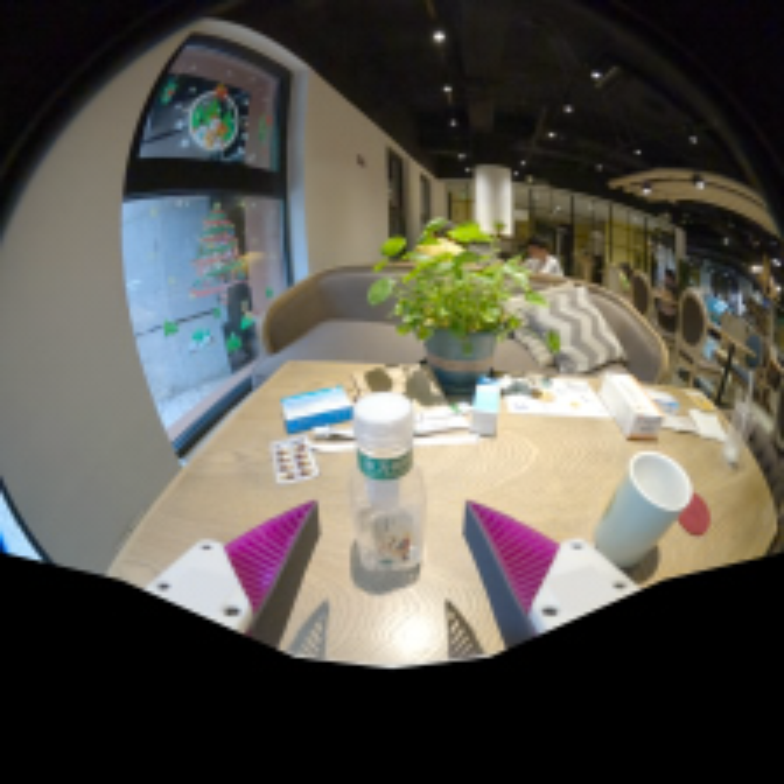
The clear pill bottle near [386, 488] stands 163 mm high.
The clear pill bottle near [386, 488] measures 50 mm across.
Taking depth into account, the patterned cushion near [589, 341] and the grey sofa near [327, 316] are 1266 mm apart.
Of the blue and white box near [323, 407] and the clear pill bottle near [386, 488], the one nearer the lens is the clear pill bottle.
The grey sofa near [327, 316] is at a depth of 1524 mm.
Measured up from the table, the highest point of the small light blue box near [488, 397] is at 40 mm.
